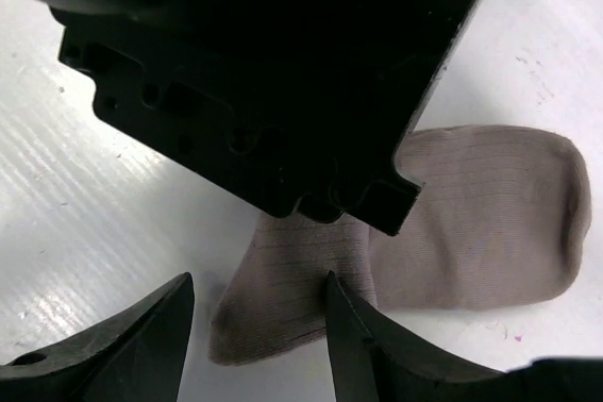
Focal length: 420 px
Distance from the claw tips to the sock at pixel 491,236 is estimated at 11.5 centimeters.
